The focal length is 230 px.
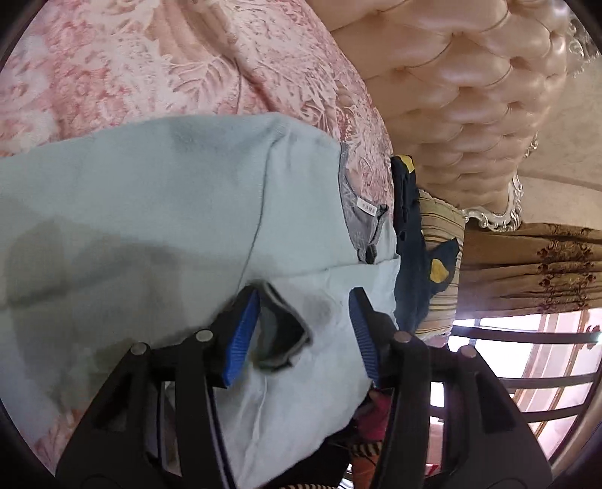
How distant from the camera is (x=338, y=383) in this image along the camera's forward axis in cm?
22.0

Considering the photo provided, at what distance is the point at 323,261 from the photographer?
0.560 feet

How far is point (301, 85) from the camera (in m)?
0.168

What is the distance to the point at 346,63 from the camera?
0.941 ft

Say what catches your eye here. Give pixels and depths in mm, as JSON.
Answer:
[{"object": "cuff", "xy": [282, 331], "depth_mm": 135}]

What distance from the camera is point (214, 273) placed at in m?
0.104

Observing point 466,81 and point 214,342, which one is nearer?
point 214,342

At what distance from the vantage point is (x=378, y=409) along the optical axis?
1.075 feet

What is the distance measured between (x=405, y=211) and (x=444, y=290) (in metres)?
0.453

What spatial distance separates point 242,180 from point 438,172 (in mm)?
874

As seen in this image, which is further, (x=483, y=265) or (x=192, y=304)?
(x=483, y=265)

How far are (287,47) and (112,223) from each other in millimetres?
192

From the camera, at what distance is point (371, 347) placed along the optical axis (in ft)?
0.265

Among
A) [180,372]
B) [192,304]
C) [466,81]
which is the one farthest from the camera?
[466,81]

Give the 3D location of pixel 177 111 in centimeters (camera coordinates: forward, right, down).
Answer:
(8.9, -6.1, -6.1)

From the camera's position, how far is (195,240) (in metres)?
0.096

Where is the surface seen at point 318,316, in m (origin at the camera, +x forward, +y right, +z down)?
(0.163, 0.012, 0.059)

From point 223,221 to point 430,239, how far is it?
2.675 ft
